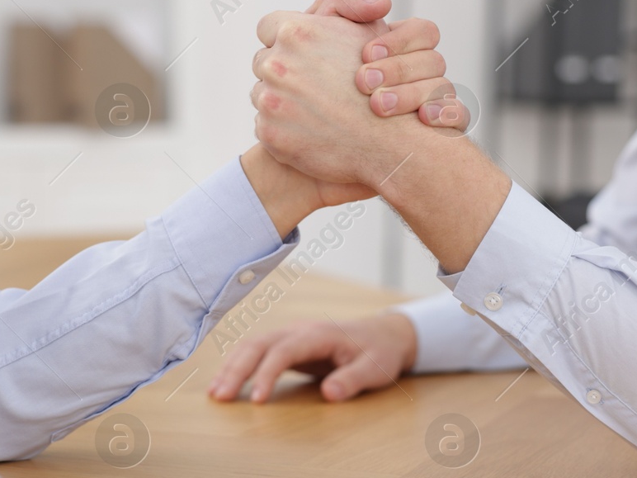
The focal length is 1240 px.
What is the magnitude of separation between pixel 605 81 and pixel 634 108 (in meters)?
0.36

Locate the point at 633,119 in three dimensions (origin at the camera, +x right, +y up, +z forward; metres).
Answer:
(1.19, 0.45, 4.71)

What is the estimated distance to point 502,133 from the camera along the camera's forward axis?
4.71 metres

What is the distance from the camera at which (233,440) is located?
1089 mm

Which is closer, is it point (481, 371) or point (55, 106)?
point (481, 371)

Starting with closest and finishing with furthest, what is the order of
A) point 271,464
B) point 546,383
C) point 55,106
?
point 271,464, point 546,383, point 55,106

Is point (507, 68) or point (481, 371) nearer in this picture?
point (481, 371)

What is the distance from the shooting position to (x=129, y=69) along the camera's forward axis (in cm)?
420

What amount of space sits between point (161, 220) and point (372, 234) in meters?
3.64

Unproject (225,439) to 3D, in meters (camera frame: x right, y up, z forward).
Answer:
(-0.08, -0.18, 1.09)

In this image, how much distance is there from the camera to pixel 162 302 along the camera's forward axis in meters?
1.04

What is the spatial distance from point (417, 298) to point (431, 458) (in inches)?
24.5

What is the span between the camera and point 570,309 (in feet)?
3.20

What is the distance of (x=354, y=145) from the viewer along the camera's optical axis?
1.09 m

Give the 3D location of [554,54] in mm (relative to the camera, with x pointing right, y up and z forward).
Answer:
(825, 647, 4383)

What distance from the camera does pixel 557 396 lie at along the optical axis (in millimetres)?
1283

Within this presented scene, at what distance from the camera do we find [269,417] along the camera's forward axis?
3.89 feet

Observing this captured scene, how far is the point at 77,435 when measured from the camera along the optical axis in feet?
3.64

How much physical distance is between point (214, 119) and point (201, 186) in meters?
3.42

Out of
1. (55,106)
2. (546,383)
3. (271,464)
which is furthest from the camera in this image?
(55,106)

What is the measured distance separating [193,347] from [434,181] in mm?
248

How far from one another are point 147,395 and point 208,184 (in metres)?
0.29

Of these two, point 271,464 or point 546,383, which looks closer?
point 271,464
